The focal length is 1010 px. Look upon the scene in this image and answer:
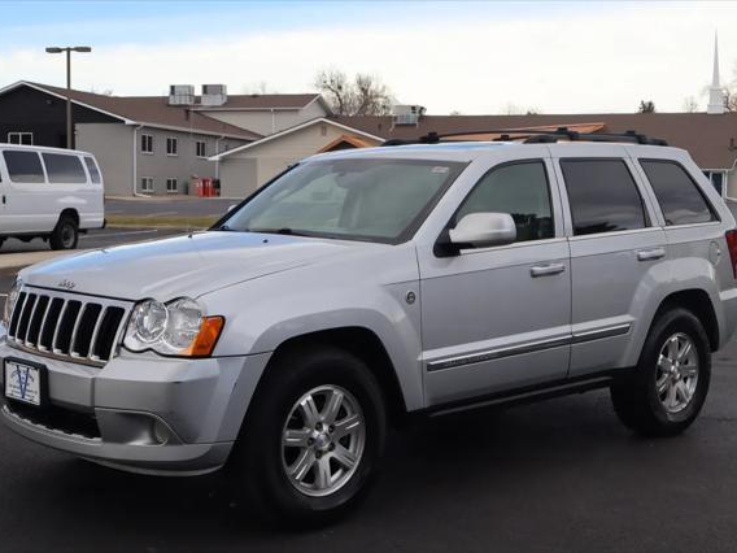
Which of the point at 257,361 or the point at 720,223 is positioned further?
the point at 720,223

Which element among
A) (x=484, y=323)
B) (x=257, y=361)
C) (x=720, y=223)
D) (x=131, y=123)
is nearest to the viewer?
(x=257, y=361)

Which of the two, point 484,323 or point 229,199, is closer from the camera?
point 484,323

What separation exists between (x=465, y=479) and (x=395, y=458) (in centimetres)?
55

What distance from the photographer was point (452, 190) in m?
5.28

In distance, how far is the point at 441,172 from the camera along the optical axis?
5.45 meters

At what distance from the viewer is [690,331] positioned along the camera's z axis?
21.2 ft

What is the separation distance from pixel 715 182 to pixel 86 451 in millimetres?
62802

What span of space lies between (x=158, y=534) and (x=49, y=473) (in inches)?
47.0

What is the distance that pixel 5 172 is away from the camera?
18459 millimetres

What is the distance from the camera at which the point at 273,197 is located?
19.9 ft

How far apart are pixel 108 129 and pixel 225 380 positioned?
56.1 metres

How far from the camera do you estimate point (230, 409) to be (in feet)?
13.9

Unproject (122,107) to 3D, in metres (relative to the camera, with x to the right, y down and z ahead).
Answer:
(-14.81, -10.20, 60.60)

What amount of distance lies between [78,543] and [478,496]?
1975 millimetres

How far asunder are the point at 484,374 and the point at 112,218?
29.8 meters

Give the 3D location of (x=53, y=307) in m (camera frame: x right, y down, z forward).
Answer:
(-1.44, 0.14, 4.61)

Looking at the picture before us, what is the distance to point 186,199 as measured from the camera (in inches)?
2220

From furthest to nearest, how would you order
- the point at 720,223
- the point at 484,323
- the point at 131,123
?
the point at 131,123 > the point at 720,223 > the point at 484,323

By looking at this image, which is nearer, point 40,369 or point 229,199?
point 40,369

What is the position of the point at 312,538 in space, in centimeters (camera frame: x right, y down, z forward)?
(-25, 117, 452)

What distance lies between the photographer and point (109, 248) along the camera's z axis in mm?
5260

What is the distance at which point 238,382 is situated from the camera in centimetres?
426
